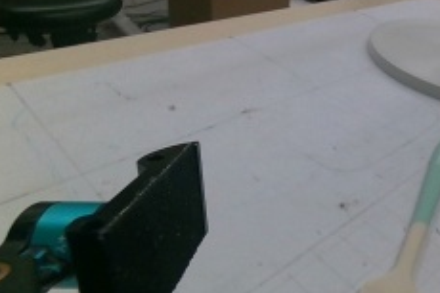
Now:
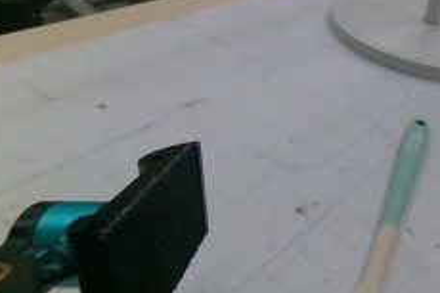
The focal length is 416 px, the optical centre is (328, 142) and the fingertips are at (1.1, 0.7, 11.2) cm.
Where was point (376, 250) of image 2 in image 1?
[409, 242]
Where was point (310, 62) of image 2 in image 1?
[351, 83]
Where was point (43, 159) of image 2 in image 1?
[126, 147]
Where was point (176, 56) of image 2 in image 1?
[233, 70]
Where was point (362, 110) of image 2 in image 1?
[397, 127]
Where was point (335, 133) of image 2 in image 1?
[373, 144]
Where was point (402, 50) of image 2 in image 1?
[435, 78]
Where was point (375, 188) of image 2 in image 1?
[408, 193]
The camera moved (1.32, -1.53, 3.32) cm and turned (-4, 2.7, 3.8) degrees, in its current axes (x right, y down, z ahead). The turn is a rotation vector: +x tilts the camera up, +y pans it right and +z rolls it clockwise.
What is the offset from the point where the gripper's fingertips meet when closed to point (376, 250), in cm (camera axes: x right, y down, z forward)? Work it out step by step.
Same point in image 1: (409, 242)
Lens distortion: small
Corrected for the turn = (409, 242) rotated by (4, -2.7, -3.8) degrees = (393, 206)
Disparity in y = 206 − 250 = -44 px
Pixels from centre = 206 − 142 = 64 px
Depth = (focal length × move down − pixels from centre × move ahead) / disparity = (416 × (-1.53) − 64 × 3.32) / (-44) = (-636.48 − 212.48) / (-44) = -848.96 / (-44) = 19.3 cm
Right of the camera = (x − centre x) × depth / focal length = (376 − 328) × 19.3 / 416 = 2.2 cm
Down from the camera = (y − centre y) × depth / focal length = (250 − 142) × 19.3 / 416 = 5.0 cm
Offset = (right, down, depth) − fingertips = (2.2, 5.0, 19.3) − (1.1, 0.7, 11.2) = (1.1, 4.3, 8.1) cm
Is that point where the fingertips would close? no
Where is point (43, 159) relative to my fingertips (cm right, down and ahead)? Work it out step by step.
Same point in image 1: (126, 147)
Lens distortion: small
Corrected for the turn = (126, 147) rotated by (4, -2.7, -3.8) degrees = (101, 132)
Disparity in x = 101 − 43 = 58 px
Pixels from centre = 101 − 328 = -227 px
Depth = (focal length × move right − pixels from centre × move ahead) / disparity = (416 × 1.32 − (-227) × 3.32) / 58 = (549.12 − (-753.64)) / 58 = 1302.76 / 58 = 22.5 cm
Right of the camera ≈ -15.7 cm
Down from the camera ≈ 0.9 cm
Offset = (right, down, depth) − fingertips = (-15.7, 0.9, 22.5) − (1.1, 0.7, 11.2) = (-16.8, 0.2, 11.3) cm
Is that point where the fingertips would close? no
